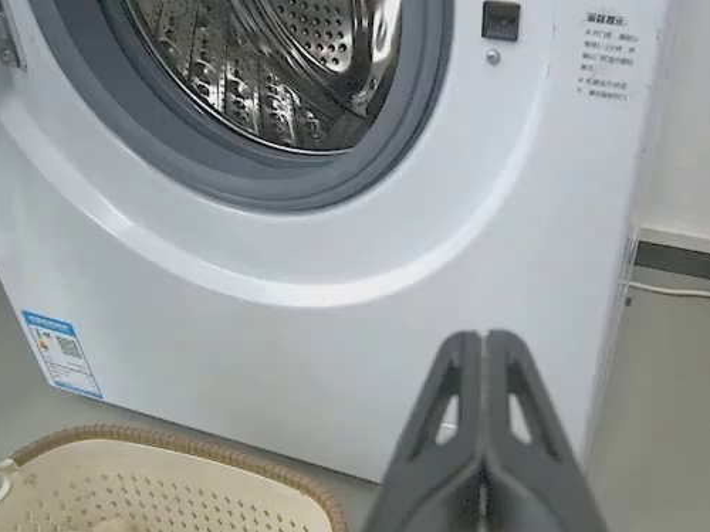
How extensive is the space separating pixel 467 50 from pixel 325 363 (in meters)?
0.30

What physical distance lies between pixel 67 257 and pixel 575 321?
477 mm

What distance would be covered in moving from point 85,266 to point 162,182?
135 millimetres

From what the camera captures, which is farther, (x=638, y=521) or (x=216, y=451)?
(x=638, y=521)

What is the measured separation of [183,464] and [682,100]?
29.18 inches

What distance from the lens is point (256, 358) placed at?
65.9 cm

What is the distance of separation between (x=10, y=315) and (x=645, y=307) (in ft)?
2.90

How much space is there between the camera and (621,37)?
372mm

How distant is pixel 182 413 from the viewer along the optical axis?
0.77 metres

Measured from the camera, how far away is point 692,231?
96.8 centimetres

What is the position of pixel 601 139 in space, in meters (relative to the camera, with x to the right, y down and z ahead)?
(0.146, -0.076, 0.405)

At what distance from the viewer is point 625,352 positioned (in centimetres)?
87.6

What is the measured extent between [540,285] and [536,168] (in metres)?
0.09

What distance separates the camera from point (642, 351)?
878mm

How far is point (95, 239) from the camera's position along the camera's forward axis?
2.188 feet

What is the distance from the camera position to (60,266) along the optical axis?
71.2 centimetres

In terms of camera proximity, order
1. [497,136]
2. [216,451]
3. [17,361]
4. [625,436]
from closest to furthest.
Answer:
[497,136] < [216,451] < [625,436] < [17,361]

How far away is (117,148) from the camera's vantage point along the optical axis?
623 mm

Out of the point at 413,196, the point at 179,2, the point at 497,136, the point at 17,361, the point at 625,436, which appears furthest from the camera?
the point at 17,361

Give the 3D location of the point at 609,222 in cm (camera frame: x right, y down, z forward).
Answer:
(16.2, -2.9, 43.0)

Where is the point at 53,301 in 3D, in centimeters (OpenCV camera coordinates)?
(-29.7, 3.7, 75.1)

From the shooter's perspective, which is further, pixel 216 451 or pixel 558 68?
pixel 216 451

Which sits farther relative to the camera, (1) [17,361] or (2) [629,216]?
(1) [17,361]
